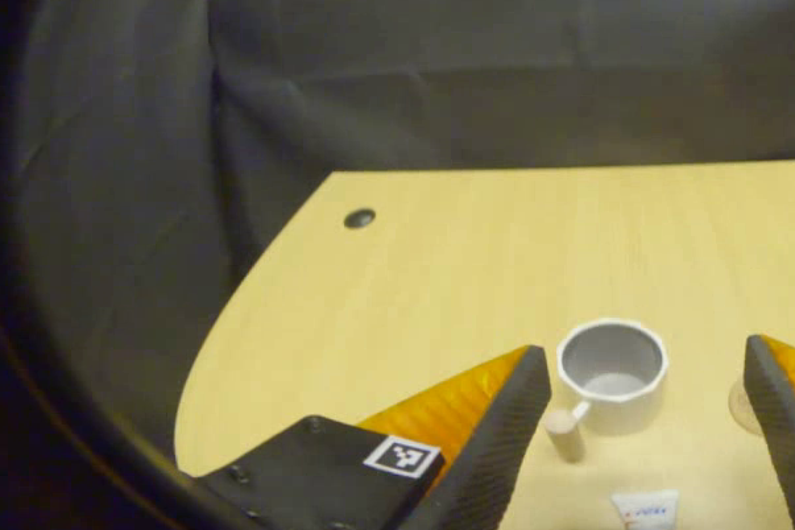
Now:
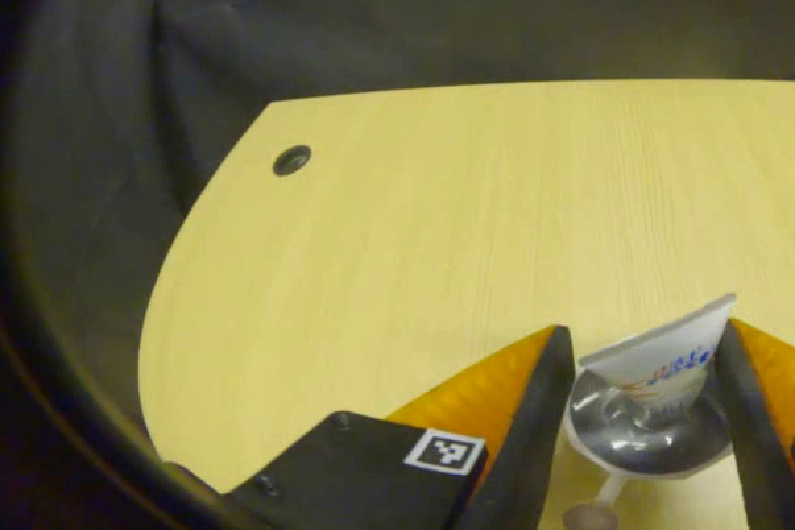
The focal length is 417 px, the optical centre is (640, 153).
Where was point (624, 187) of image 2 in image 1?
[613, 228]
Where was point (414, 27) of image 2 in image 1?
[462, 121]
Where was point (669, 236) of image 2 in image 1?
[641, 255]
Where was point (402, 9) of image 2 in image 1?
[453, 107]
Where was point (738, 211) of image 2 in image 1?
[693, 241]
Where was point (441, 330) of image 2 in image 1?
[480, 305]
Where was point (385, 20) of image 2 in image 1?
[439, 114]
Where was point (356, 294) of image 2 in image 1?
[419, 286]
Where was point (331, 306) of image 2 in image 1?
[398, 293]
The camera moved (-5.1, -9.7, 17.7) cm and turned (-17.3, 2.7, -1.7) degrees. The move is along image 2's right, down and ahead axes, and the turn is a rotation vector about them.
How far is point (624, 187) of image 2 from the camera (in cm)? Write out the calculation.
In image 1: (613, 228)
Lens distortion: too large to triangulate
Estimated depth ≈ 41.2 cm
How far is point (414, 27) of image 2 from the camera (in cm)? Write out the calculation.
In image 1: (462, 121)
Lens distortion: too large to triangulate
Estimated depth ≈ 53.4 cm
